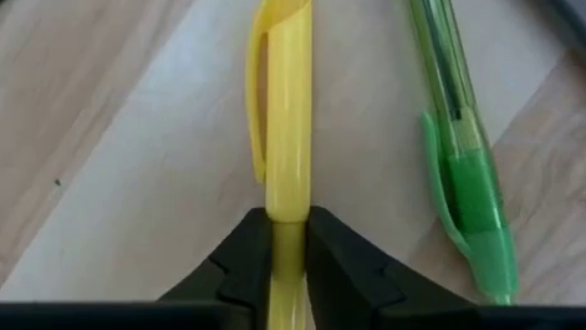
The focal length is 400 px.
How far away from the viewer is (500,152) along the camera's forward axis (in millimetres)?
100

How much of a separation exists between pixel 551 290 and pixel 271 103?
0.080 m

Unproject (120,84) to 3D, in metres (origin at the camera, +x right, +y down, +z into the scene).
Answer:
(-0.046, -0.021, 0.102)

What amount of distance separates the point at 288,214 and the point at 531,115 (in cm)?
6.2

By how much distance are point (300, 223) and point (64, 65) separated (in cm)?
7.5

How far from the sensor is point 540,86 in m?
0.099

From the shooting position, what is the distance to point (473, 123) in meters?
0.097

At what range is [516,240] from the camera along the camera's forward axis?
0.332 feet

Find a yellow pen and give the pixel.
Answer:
(283, 92)

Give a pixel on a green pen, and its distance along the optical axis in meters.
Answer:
[451,141], 0.098 meters

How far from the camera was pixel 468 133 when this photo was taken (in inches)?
3.80

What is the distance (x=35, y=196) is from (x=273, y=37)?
0.254 ft

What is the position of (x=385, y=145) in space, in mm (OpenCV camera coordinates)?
(22, -5, 101)

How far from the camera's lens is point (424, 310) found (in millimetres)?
59

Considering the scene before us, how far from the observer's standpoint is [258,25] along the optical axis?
100 millimetres

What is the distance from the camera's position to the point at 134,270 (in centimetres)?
10.5
